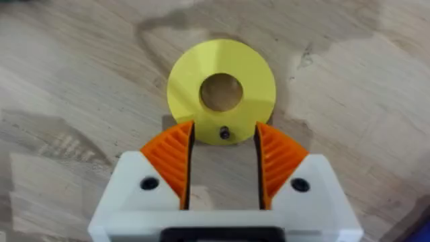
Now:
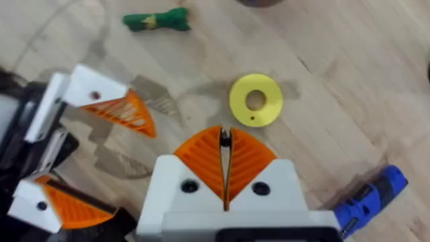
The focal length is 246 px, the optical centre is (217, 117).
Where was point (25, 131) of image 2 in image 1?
out of view
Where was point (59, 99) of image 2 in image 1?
out of view
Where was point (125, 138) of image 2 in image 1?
[40, 215]
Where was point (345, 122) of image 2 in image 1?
[416, 77]
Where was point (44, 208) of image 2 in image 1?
out of view
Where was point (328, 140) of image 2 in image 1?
[386, 121]
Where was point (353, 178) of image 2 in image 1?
out of view
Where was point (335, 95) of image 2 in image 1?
[385, 29]
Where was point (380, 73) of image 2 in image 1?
out of view
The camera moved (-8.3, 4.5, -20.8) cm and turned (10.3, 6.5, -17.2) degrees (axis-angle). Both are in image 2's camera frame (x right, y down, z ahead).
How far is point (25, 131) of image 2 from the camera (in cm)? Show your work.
Same point in image 1: out of view, so can't triangulate
Depth ≈ 22.9 cm
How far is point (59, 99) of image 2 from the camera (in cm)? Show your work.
Same point in image 1: out of view, so can't triangulate
Depth ≈ 23.7 cm
